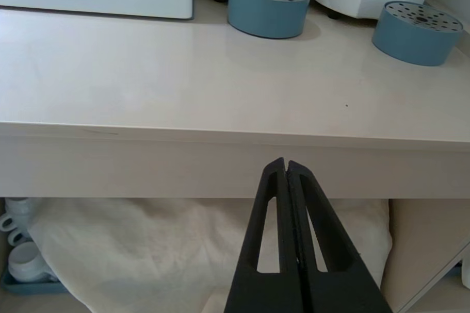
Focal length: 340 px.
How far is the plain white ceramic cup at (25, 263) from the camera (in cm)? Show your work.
Actual span ≈ 7.8 cm
Edge pixels: (15, 247), (37, 281)
Apparent span = sqrt((37 - 15)^2 + (281 - 247)^2) = 40 px
Depth = focal length * actual span / apparent span = 340 * 7.8 / 40 = 66.3 cm
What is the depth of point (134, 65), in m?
0.38
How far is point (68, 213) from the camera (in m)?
0.60
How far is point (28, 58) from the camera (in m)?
0.36
